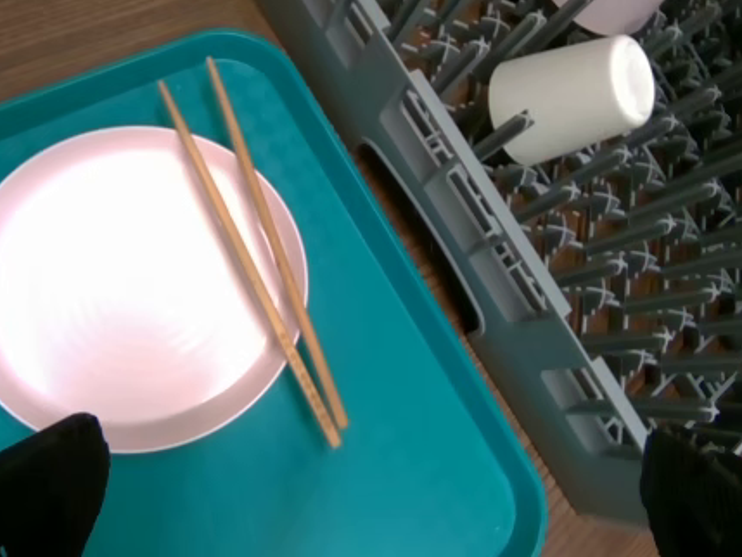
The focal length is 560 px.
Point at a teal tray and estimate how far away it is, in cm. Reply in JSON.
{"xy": [428, 486], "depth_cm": 36.3}
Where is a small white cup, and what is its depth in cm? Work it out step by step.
Pixel: (580, 83)
Edges: (491, 120), (652, 74)
Size in pixels = √((652 - 491)² + (120 - 74)²) = 167 px
Real size ≈ 10.1 cm
Distance from the camera = focal length · real size / size in pixels = 560 · 10.1 / 167 = 33.9 cm
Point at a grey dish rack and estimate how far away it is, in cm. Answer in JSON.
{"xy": [689, 263], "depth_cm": 43.1}
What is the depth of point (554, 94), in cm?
34.9
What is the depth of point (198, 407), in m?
0.322
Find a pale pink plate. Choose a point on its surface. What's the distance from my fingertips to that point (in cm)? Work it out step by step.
Where the fingertips would meet: at (371, 445), depth ≈ 9.5 cm
Pale pink plate: at (111, 329), depth ≈ 32.0 cm
Forward = object depth - fingertip depth = 32.0 - 9.5 = 22.5 cm
Right of the fingertips ≈ -15.0 cm
Down from the fingertips ≈ 1.4 cm
Distance = √(forward² + right² + down²) = √(22.5² + (-15.0)² + 1.4²) = 27.1 cm
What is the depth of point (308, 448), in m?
0.345
